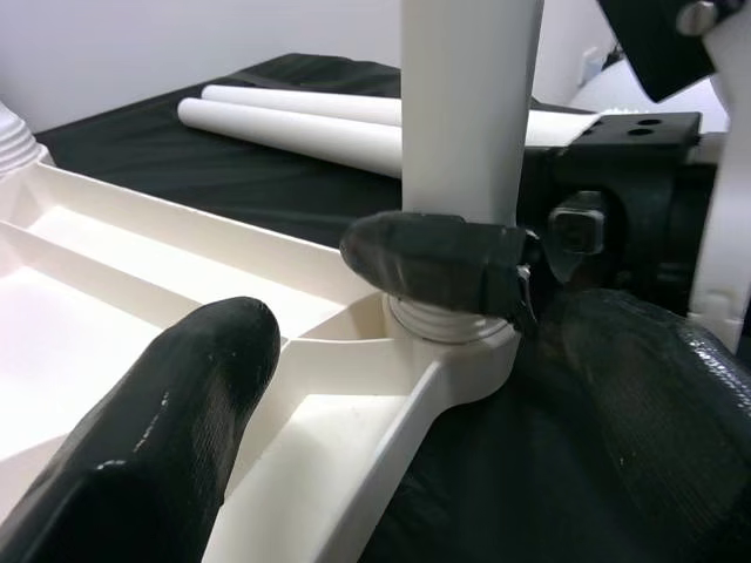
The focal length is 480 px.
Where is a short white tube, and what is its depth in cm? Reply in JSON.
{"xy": [467, 52], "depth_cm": 11.8}
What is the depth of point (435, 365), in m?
0.159
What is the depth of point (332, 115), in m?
0.359
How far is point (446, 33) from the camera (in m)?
0.117
